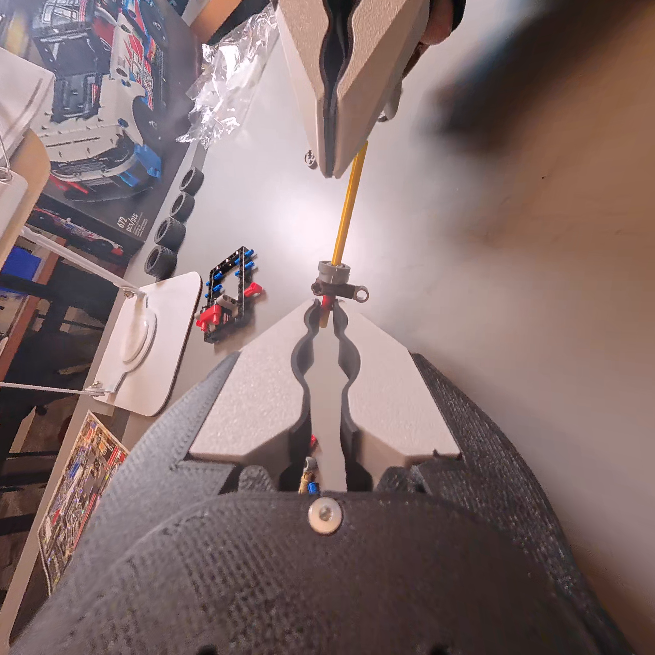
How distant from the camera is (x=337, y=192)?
230mm

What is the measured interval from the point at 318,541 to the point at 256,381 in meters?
0.05

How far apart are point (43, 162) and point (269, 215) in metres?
0.22

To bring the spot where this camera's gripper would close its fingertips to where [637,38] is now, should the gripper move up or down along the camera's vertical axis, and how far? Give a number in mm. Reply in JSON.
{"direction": "up", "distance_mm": 127}

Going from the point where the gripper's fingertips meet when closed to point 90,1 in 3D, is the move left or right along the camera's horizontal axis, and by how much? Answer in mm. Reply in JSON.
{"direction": "left", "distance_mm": 334}

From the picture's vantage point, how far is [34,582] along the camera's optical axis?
323 millimetres

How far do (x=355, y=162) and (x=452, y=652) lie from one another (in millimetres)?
146

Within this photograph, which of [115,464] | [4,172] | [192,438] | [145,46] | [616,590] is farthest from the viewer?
[145,46]

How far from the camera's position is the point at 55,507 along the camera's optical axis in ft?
1.16

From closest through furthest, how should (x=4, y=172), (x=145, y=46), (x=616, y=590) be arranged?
1. (x=616, y=590)
2. (x=4, y=172)
3. (x=145, y=46)

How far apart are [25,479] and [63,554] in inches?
64.20

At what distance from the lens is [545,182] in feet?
0.46

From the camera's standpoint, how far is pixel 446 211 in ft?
0.55

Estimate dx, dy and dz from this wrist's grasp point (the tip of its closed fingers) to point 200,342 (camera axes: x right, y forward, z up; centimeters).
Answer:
(-13.0, 12.8, -3.0)

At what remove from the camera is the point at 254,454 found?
6.4cm

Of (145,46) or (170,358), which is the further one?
(145,46)

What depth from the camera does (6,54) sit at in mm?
261

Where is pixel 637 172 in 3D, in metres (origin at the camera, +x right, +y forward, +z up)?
(0.134, 0.119, 0.067)

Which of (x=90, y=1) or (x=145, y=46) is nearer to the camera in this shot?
(x=90, y=1)

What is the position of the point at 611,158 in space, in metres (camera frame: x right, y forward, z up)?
(0.130, 0.126, 0.077)

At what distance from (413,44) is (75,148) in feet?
1.71

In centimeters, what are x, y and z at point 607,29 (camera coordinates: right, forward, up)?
(14.7, 14.4, 15.6)

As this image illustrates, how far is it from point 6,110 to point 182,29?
0.39 m

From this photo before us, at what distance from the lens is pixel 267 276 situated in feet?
0.82

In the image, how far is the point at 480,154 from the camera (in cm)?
16.4

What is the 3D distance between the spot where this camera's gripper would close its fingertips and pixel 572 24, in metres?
0.21

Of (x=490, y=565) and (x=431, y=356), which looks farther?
(x=431, y=356)
